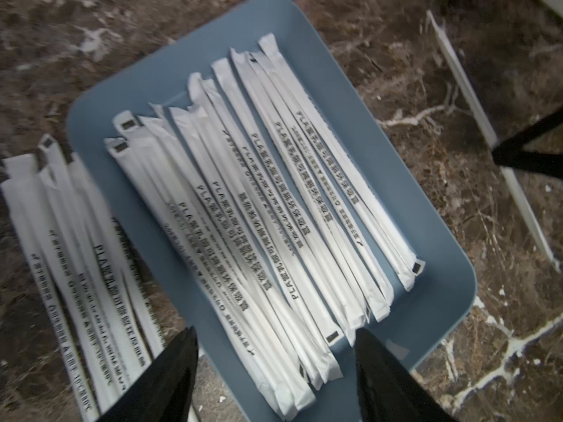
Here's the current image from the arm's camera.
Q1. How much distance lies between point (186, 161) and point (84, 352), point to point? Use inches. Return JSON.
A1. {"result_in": 5.9}

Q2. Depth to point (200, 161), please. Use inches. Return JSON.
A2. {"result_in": 7.4}

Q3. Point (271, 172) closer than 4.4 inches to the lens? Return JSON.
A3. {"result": false}

